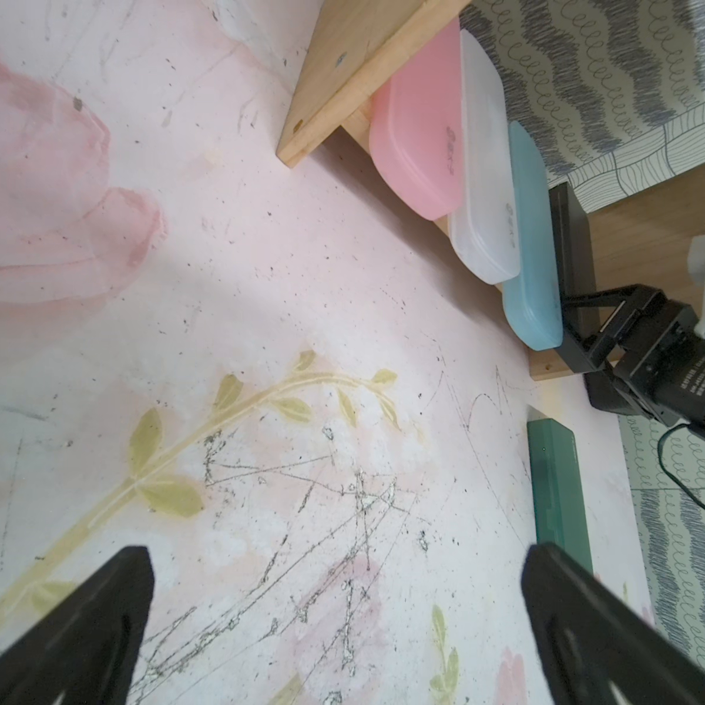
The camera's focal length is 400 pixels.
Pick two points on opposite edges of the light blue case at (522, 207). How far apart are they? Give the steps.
Real size ≈ 21.6 cm
Opposite edges: (514, 121), (536, 349)
Size in the image = √((536 − 514)² + (349 − 121)²) = 229 px
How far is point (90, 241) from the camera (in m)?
0.18
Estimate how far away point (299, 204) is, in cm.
27.6
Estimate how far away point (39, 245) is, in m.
0.17
